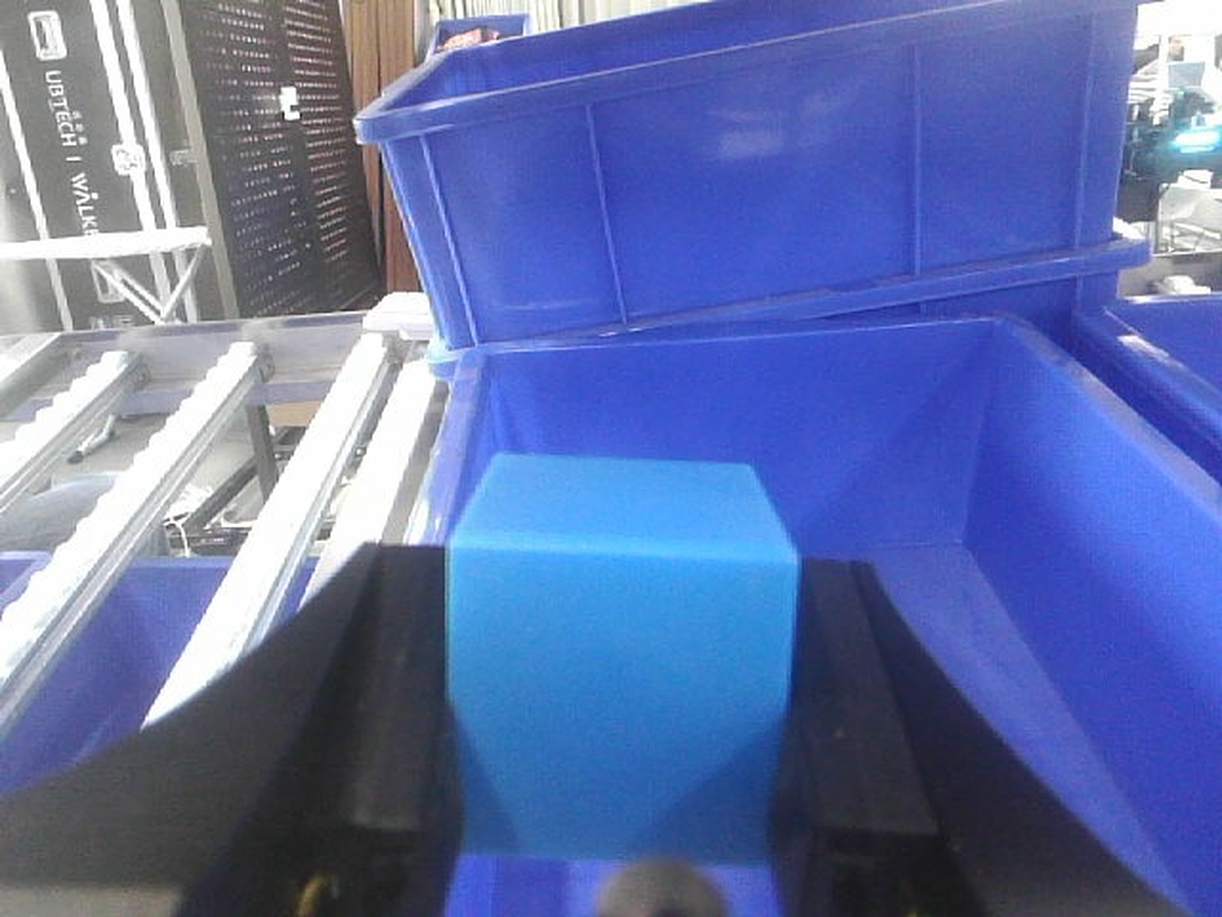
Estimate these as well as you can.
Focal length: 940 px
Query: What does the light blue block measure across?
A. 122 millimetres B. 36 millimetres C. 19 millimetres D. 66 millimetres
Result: B
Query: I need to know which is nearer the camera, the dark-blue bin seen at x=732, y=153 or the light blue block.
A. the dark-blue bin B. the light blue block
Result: B
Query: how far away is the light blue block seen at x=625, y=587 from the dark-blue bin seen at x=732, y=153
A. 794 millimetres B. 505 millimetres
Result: B
